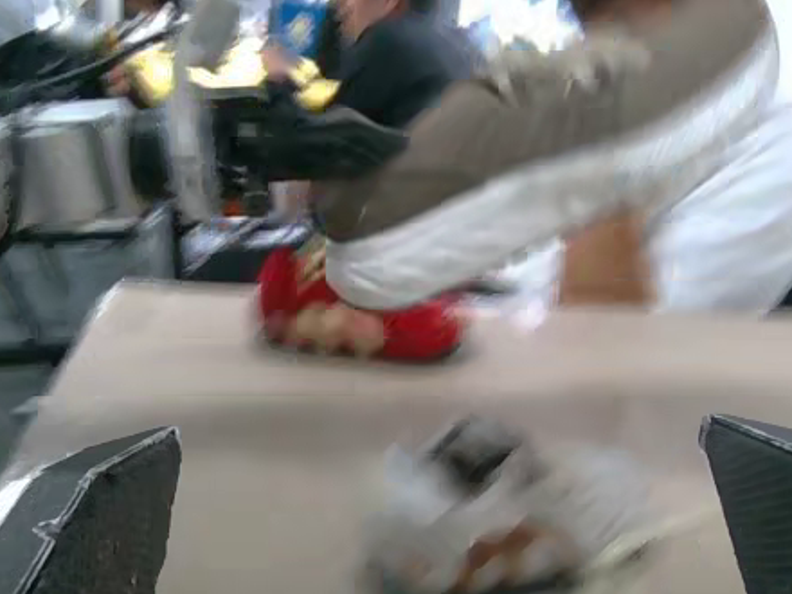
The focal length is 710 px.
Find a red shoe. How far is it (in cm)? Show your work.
Pixel: (305, 317)
Edge pixels: (259, 290), (456, 348)
Size in the image = sqrt((456 - 259)**2 + (348 - 290)**2) = 205 px
True size ~ 14.9 cm
Distance from the camera = focal length * true size / size in the image = 710 * 14.9 / 205 = 51.6 cm
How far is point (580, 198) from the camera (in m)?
0.375
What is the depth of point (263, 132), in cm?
36.9
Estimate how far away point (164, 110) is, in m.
0.363
